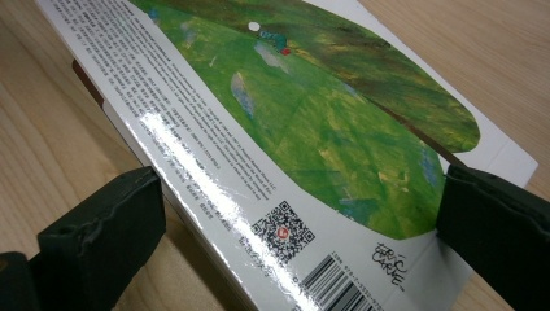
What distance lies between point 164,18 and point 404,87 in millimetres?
90

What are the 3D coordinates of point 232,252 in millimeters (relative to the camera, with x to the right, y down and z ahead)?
(-10, 23, 68)

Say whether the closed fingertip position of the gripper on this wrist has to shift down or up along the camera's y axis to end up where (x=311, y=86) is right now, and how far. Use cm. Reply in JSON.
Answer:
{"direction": "up", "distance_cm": 3.0}

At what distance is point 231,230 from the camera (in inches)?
2.77

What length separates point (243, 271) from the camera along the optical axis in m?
0.067

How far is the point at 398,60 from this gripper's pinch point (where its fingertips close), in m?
0.061

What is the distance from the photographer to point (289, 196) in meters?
0.077

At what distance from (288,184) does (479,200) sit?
0.152 feet

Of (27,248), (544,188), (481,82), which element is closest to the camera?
(27,248)

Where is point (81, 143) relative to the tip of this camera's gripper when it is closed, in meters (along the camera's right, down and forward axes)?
(-0.088, -0.012, 0.002)

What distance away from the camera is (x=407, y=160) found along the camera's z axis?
90 millimetres

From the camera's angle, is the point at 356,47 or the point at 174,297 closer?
the point at 174,297

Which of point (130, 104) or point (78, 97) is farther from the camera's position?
point (78, 97)

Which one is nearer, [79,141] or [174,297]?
[174,297]

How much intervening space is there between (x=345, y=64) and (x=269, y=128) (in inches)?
1.68

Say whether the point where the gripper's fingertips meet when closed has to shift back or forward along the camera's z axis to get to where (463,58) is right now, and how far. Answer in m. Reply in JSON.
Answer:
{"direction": "forward", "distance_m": 0.070}

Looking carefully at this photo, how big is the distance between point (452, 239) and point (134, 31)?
115 millimetres

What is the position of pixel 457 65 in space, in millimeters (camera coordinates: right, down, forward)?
(117, -57, 178)

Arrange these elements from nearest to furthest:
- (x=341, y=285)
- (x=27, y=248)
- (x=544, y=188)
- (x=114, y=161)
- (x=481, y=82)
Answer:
(x=341, y=285)
(x=27, y=248)
(x=114, y=161)
(x=544, y=188)
(x=481, y=82)

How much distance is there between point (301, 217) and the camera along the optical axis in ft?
0.245

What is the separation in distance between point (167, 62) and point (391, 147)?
0.076 meters

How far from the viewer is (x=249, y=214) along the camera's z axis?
73mm

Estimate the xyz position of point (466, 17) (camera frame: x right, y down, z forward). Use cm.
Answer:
(14.7, -10.5, 21.3)

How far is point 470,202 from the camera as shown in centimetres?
6.9

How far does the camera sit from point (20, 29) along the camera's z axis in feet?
0.477

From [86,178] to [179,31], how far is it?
6.5cm

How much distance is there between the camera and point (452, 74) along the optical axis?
172 millimetres
